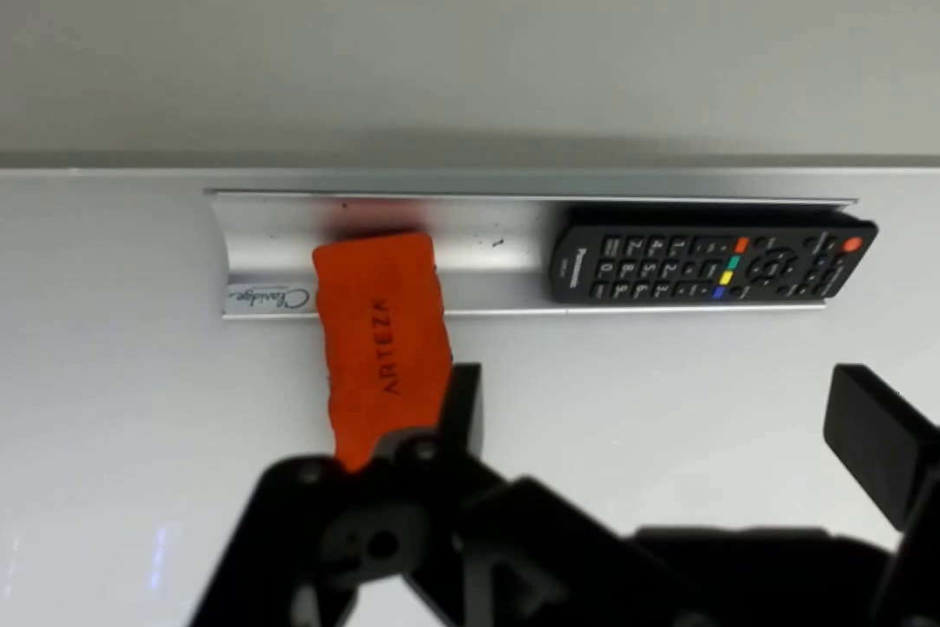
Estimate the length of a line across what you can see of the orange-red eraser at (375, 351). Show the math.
Actual span ~ 5.0 cm
Edges: (325, 357), (447, 343)
Span in the image = sqrt((447 - 325)**2 + (357 - 343)**2) = 123 px
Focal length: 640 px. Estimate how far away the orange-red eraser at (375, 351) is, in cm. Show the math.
Distance = focal length * actual span / span in the image = 640 * 5.0 / 123 = 26.0 cm
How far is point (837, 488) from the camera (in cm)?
39.4
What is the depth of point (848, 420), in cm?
14.8
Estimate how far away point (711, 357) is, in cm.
36.1
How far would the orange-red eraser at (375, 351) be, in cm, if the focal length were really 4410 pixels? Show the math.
Distance = focal length * actual span / span in the image = 4410 * 5.0 / 123 = 179.3 cm
